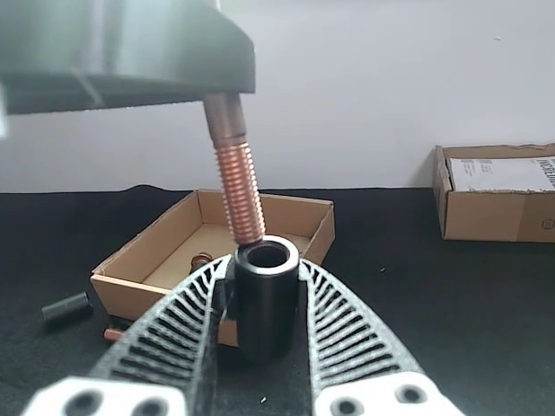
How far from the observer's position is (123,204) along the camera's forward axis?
539 mm

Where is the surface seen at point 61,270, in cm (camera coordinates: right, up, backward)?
(-22.2, -6.4, -42.0)

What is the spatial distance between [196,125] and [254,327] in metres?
0.408

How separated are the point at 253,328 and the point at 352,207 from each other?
0.349 metres

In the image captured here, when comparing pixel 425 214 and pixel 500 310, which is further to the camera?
pixel 425 214

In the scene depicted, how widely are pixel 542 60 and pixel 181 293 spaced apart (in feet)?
1.427

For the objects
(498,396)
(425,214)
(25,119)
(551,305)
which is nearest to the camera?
(498,396)

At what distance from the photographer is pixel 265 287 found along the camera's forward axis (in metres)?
0.124

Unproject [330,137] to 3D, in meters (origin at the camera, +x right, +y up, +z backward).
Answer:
(0.062, 0.082, -0.479)

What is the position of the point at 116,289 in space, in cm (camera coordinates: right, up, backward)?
(-12.3, -6.3, -31.4)

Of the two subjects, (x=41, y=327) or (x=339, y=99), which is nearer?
(x=41, y=327)

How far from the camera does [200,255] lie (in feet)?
1.214

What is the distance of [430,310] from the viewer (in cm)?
31.2

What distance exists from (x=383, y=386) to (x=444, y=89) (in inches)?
16.17

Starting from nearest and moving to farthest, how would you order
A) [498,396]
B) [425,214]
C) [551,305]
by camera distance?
[498,396], [551,305], [425,214]

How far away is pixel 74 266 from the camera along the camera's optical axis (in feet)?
1.391

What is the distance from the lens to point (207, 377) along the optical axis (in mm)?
97

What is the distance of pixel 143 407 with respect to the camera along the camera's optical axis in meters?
0.076

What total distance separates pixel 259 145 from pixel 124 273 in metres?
0.227

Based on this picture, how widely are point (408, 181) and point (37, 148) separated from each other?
0.501 meters

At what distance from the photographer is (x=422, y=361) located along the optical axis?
27.4 cm

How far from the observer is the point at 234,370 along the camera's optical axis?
0.289 m

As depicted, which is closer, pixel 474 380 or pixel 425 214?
pixel 474 380
